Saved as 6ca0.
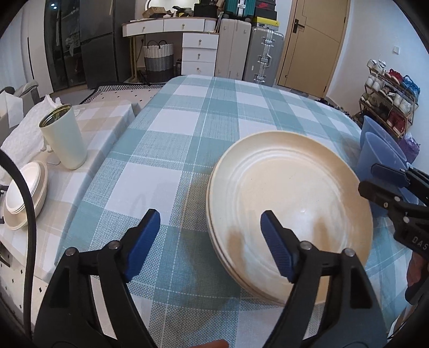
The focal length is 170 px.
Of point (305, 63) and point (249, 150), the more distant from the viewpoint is point (305, 63).
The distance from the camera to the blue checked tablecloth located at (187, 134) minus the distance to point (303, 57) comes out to -5.5 ft.
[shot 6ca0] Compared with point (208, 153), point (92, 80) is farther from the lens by 5.2 ft.
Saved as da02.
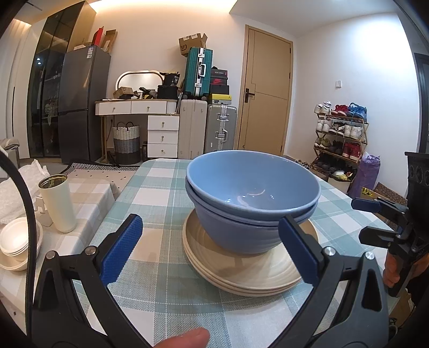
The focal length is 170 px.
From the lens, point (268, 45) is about 8.2 ft away.
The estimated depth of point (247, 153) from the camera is 1.0 ft.
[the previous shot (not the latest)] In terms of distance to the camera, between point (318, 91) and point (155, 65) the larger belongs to point (318, 91).
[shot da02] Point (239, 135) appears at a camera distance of 10.0 ft.
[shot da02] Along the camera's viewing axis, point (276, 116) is 10.0 ft out.
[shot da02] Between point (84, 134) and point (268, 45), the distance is 12.0 ft.
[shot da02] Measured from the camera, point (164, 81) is 6.9 ft away.
